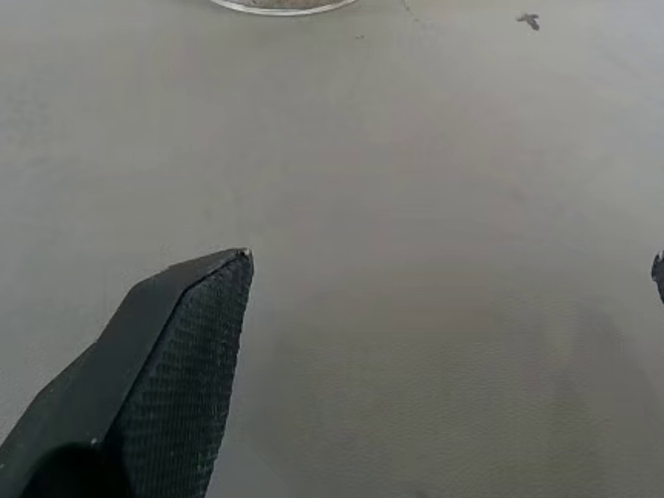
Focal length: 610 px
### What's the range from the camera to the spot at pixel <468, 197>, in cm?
13.5

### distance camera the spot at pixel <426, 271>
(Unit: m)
0.121

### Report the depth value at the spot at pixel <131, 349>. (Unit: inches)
2.7

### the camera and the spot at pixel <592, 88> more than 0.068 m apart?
yes

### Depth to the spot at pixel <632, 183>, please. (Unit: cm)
13.9

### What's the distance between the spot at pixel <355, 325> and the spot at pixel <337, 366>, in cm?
0.9

